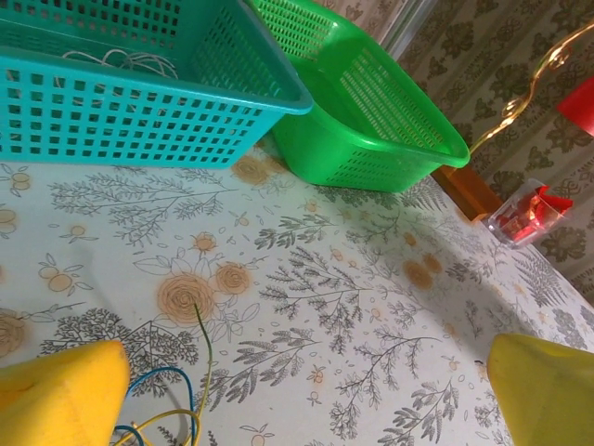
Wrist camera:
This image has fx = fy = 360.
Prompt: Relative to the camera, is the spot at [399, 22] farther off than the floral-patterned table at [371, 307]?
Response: yes

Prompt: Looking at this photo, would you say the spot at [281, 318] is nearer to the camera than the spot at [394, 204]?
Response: yes

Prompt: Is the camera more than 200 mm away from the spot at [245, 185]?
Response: yes

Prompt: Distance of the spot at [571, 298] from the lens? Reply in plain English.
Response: That's 555 mm.

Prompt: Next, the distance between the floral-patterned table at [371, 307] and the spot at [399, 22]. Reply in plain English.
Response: Roughly 692 mm in a straight line.

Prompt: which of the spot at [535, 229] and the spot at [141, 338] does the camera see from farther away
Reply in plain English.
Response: The more distant is the spot at [535, 229].

